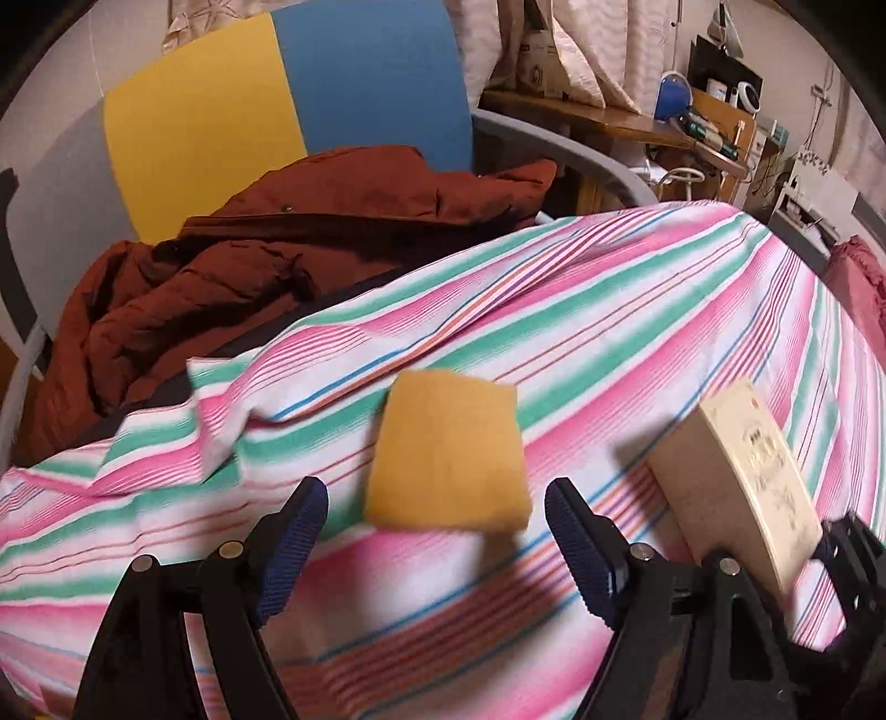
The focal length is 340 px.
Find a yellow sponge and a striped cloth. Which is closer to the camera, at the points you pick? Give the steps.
Yellow sponge: at (447, 466), depth ≈ 12.8 cm
Striped cloth: at (616, 318), depth ≈ 19.4 cm
Compare the depths: 12.8 < 19.4
Answer: yellow sponge
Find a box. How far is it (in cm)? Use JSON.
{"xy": [721, 436], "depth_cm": 9.5}
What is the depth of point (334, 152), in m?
0.291
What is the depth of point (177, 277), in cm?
22.4
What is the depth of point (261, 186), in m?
0.258
